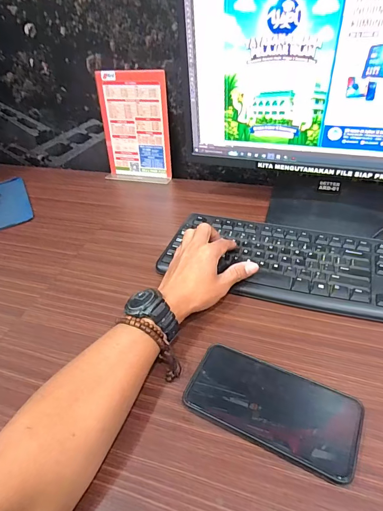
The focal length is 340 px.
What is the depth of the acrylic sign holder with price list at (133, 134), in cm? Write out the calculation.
Opposite edges: (131, 70), (138, 181)
Real size parallel to the image plane ≈ 23.4 cm
Apparent size = √((138 - 131)² + (181 - 70)²) = 111 px
Depth = focal length × real size / apparent size = 340 × 23.4 / 111 = 71.7 cm
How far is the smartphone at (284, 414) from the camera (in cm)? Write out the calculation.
Opposite edges: (197, 367), (359, 448)
Real size parallel to the image plane ≈ 17.9 cm
Apparent size = √((359 - 197)² + (448 - 367)²) = 181 px
Depth = focal length × real size / apparent size = 340 × 17.9 / 181 = 33.6 cm
